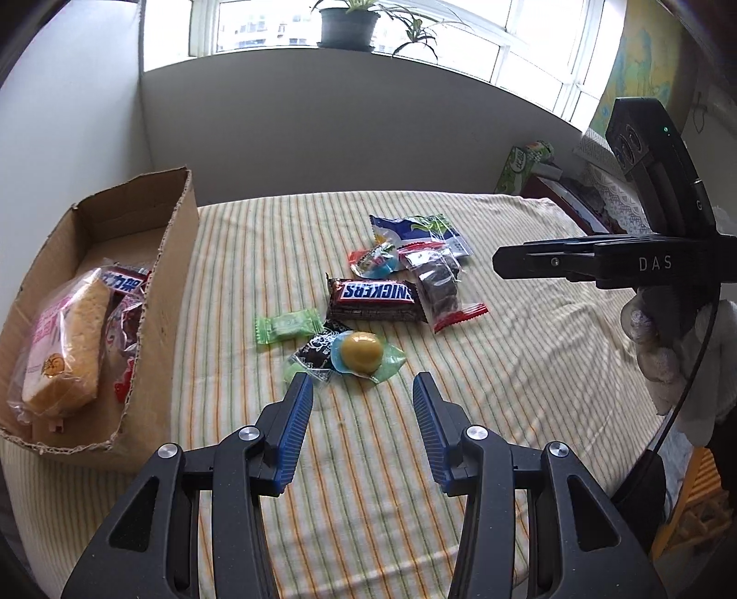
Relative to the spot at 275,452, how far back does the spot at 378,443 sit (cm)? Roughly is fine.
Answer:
8 centimeters
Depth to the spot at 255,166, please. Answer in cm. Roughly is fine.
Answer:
63 centimeters
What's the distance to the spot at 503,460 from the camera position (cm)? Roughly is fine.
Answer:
6 centimeters
